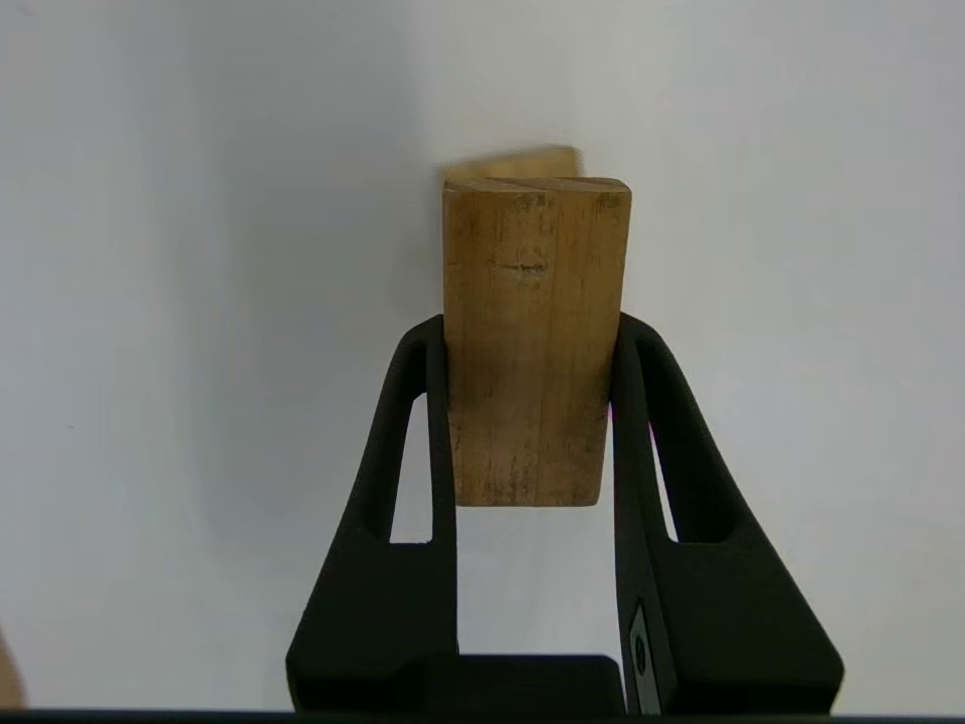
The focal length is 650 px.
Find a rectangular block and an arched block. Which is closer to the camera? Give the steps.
Rectangular block: pixel (535, 341), depth: about 12.0 cm
Arched block: pixel (511, 162), depth: about 19.6 cm
Depths: 12.0 < 19.6
Answer: rectangular block
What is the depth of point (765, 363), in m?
0.222
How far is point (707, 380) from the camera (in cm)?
22.2
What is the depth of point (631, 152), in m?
0.198
